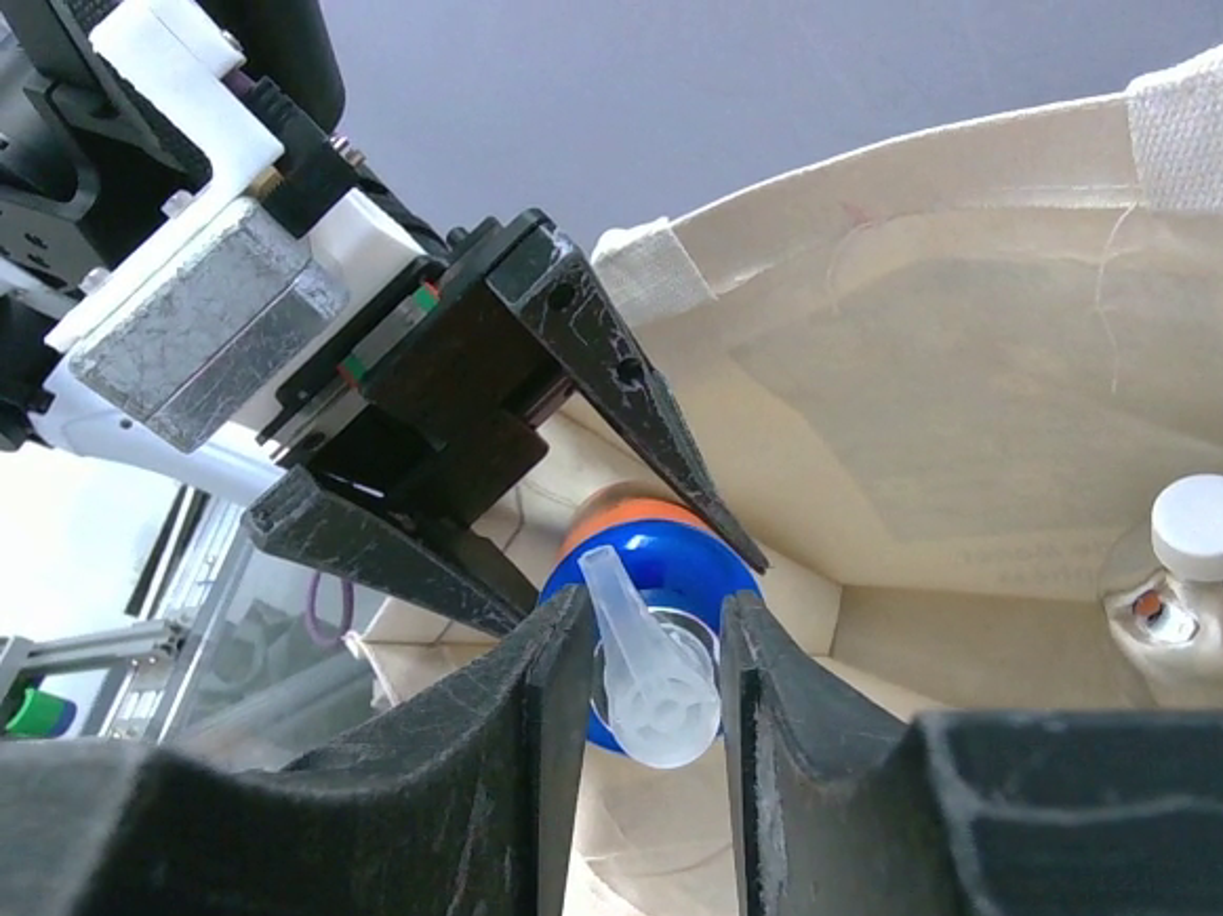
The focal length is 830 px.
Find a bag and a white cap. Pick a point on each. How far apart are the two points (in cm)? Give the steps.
Bag: pixel (948, 348), depth ≈ 30.6 cm
White cap: pixel (1205, 516), depth ≈ 26.0 cm
Difference in the image plane ≈ 9.1 cm
Depth difference = 30.6 − 26.0 = 4.6 cm
Total distance = √(difference in the image plane² + depth difference²) = √(9.1² + 4.6²) = 10.2 cm
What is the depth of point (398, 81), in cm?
57.5
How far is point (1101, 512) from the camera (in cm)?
36.0
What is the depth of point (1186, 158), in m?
0.19
